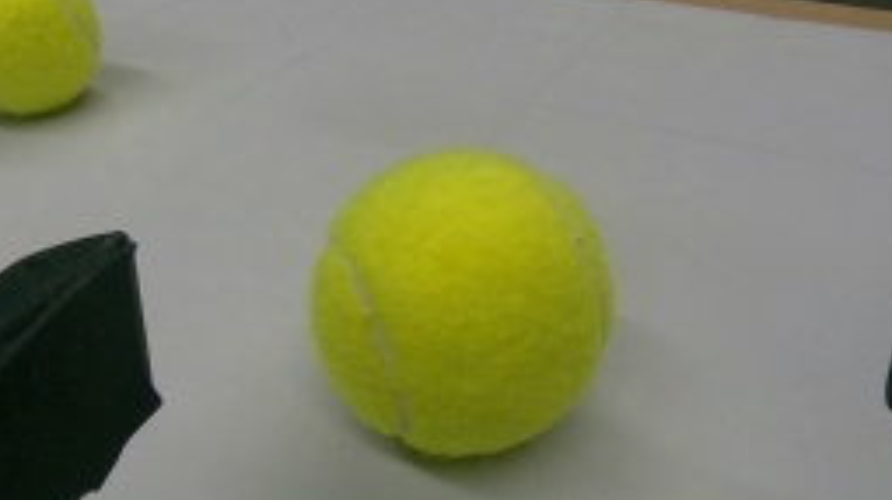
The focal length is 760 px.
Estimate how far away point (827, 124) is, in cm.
30.3
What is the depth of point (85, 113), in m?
0.324
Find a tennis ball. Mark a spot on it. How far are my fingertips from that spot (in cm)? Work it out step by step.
Where the fingertips would meet: at (513, 281), depth: about 11.2 cm
Tennis ball: at (463, 288), depth: about 13.8 cm
Forward = object depth - fingertip depth = 13.8 - 11.2 = 2.6 cm
Right of the fingertips: about -0.7 cm
Down from the fingertips: about 0.3 cm
Straight-line distance = sqrt(forward^2 + right^2 + down^2) = sqrt(2.6^2 + (-0.7)^2 + 0.3^2) = 2.7 cm
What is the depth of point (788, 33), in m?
0.380
